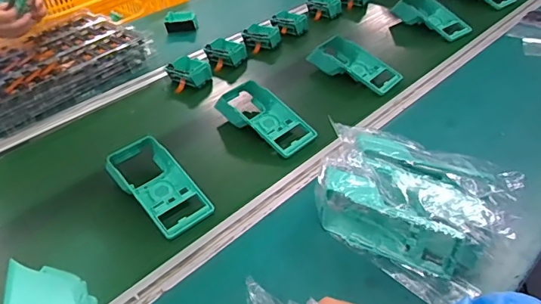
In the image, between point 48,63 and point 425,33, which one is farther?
point 425,33

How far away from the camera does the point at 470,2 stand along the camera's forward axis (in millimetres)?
1242

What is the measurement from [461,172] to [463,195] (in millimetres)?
52

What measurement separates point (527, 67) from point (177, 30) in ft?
2.72

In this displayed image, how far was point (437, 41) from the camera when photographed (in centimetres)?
106.5

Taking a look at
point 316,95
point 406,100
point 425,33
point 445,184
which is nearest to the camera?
point 445,184

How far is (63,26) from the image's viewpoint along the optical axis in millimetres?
1044

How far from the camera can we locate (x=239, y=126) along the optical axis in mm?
796

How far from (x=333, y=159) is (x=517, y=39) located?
0.70 m

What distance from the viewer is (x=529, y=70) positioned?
100.4 centimetres

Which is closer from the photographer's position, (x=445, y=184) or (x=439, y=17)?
(x=445, y=184)

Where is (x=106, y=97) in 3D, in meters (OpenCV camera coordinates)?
(-0.329, -0.110, 0.900)

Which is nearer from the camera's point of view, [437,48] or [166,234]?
[166,234]

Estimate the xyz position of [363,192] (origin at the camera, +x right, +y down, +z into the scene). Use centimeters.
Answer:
(11.3, 4.9, 54.6)

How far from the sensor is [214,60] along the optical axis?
993 mm

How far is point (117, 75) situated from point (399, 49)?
66.2 centimetres

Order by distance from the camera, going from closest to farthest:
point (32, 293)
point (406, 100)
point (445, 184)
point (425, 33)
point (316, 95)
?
point (32, 293)
point (445, 184)
point (406, 100)
point (316, 95)
point (425, 33)

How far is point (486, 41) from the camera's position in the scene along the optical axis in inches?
41.88

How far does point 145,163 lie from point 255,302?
375mm

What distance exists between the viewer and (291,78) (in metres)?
0.99

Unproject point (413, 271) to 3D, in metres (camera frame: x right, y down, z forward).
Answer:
(0.177, 0.148, 0.554)

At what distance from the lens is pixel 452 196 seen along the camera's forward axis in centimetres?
53.3

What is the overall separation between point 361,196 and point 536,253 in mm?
258
